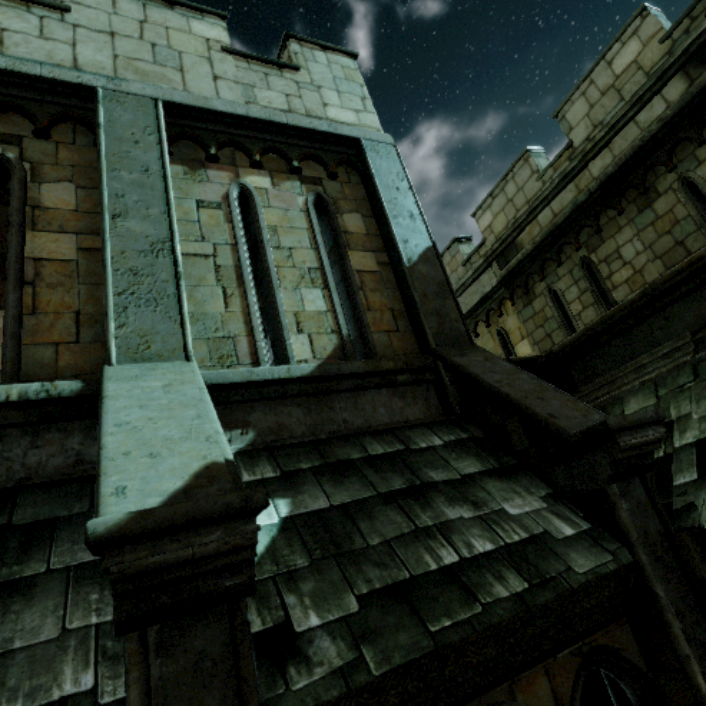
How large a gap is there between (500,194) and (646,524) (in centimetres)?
918

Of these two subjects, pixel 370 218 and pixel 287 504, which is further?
pixel 370 218

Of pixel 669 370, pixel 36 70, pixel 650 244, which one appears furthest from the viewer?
pixel 650 244

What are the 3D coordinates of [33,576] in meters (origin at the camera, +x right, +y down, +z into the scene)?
(-1.74, 1.23, 2.64)

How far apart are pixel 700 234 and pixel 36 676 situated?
9.35 m

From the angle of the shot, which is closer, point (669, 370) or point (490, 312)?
point (669, 370)

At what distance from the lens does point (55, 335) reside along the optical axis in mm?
4024

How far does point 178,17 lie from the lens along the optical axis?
6.29 meters

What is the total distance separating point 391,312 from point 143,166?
3.06 metres

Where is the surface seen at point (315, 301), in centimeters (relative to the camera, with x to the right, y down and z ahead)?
(-40, -58, 519)

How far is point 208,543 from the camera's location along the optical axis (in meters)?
2.01

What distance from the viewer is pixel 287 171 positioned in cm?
601

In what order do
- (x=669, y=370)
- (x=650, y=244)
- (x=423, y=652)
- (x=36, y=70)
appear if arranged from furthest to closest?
(x=650, y=244) → (x=36, y=70) → (x=669, y=370) → (x=423, y=652)

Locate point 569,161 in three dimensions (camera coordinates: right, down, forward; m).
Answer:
(4.43, -3.92, 9.07)

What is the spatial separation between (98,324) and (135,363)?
0.64 meters

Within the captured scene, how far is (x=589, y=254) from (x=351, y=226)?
226 inches

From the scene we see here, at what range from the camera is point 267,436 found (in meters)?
4.23

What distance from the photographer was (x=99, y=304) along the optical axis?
4.29 m

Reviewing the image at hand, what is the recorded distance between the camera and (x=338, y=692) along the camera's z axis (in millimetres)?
2213

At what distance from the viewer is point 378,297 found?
219 inches

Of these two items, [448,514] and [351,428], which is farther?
[351,428]

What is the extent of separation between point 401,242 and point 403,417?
7.56 feet

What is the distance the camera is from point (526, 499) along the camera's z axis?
374cm
